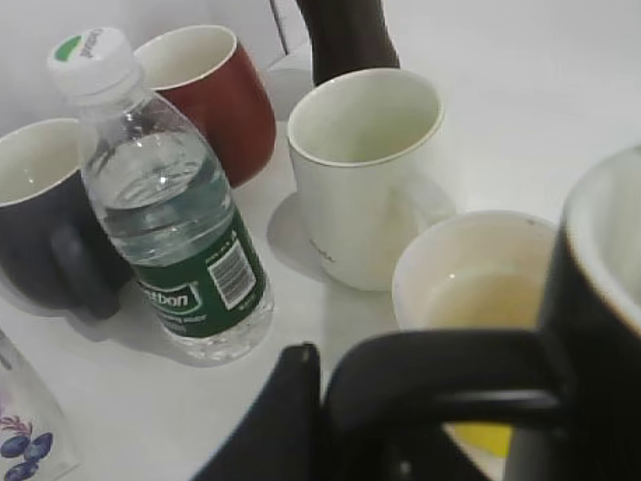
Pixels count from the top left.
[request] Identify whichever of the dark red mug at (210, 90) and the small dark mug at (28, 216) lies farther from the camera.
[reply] The dark red mug.
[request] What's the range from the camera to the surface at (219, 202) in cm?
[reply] Around 30.3 cm.
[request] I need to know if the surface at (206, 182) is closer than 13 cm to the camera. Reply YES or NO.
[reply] NO.
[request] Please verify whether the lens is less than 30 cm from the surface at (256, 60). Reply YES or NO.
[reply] NO.
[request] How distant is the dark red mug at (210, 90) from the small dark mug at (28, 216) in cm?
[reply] Around 13.2 cm.
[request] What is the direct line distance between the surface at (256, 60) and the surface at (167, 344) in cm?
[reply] Around 28.1 cm.
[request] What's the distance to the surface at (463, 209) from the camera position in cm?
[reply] Around 38.4 cm.
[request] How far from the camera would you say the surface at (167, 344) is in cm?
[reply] Around 37.2 cm.
